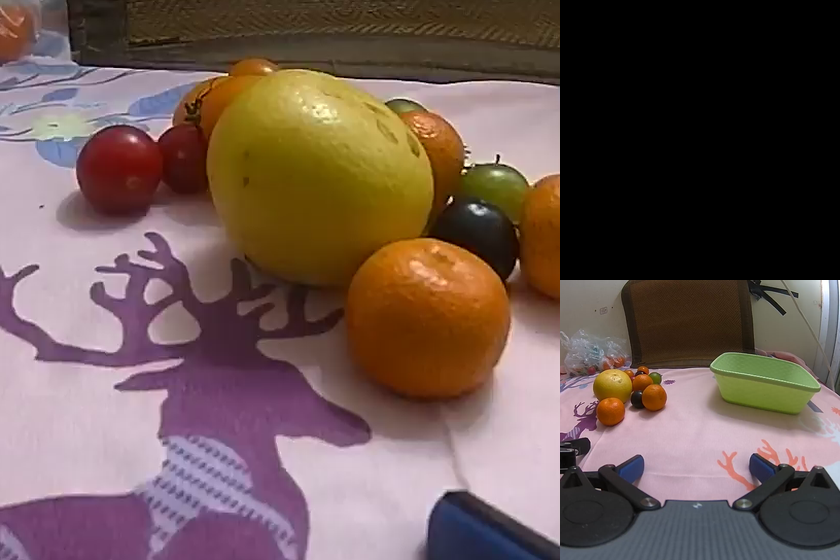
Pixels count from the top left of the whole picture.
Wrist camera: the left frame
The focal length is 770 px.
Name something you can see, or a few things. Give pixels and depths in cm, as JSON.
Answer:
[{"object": "big yellow grapefruit", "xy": [319, 177], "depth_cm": 19.1}, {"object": "green tomato", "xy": [496, 187], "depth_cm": 24.3}, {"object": "mandarin", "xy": [427, 318], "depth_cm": 17.3}]

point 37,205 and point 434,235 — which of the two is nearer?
point 434,235

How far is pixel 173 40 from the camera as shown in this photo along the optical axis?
17.01 inches

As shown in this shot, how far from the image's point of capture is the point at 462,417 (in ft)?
0.60

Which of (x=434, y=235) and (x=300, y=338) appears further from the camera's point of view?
(x=434, y=235)

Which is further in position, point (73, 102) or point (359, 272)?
point (73, 102)

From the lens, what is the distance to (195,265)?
23.1 centimetres

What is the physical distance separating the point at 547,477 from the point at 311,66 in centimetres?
30.0

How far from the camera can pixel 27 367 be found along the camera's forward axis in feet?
0.61

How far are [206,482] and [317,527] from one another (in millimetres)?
26

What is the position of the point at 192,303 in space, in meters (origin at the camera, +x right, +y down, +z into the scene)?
(-0.024, 0.007, 0.215)

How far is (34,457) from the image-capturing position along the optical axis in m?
0.16

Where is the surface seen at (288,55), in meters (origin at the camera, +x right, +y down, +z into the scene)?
(0.007, -0.127, 0.423)

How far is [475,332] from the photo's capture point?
17.5 centimetres

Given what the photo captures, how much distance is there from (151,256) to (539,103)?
25.0cm

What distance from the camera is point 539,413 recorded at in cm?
18.5

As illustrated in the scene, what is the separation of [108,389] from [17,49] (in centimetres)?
31.0

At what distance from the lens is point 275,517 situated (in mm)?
154
